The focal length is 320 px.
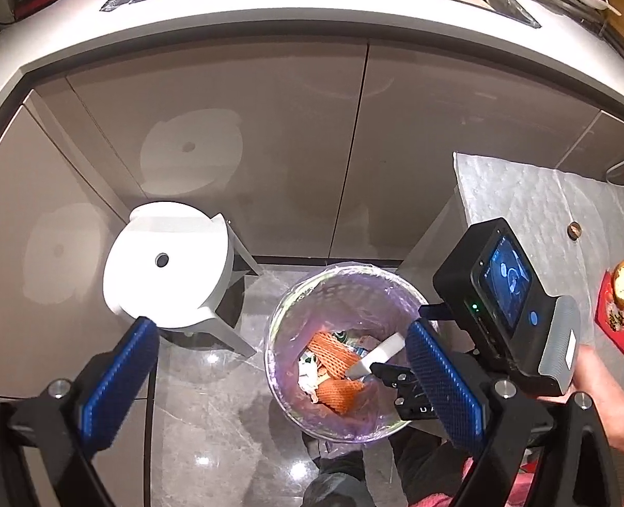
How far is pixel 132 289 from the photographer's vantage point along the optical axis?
0.584 metres

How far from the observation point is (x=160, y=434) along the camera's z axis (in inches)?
33.08

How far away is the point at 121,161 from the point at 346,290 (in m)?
0.496

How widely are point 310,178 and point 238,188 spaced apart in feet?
0.502

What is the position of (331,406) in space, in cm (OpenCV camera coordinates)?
(4.5, 30.7, 58.6)

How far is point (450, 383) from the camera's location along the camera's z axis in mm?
82

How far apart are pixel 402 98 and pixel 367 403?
477mm

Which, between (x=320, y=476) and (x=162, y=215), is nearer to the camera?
(x=162, y=215)

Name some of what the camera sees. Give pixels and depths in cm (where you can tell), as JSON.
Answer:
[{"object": "round bin", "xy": [287, 305], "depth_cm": 46.6}, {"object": "white stool", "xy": [169, 264], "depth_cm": 61.1}, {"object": "white block", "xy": [383, 352]}, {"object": "silvery cover", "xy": [546, 212], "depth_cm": 36.1}]

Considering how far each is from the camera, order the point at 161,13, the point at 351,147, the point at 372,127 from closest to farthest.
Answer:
the point at 161,13, the point at 372,127, the point at 351,147

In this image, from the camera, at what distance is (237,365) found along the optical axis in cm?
95.2

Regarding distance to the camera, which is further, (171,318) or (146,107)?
(171,318)

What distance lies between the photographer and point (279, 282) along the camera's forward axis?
106.2 cm

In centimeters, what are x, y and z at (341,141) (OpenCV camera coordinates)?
(5.1, -18.4, 50.1)

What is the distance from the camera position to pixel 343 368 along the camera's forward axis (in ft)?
2.008

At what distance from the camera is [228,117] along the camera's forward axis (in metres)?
0.449

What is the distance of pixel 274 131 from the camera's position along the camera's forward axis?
0.483 metres

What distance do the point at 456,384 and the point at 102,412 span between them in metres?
0.098
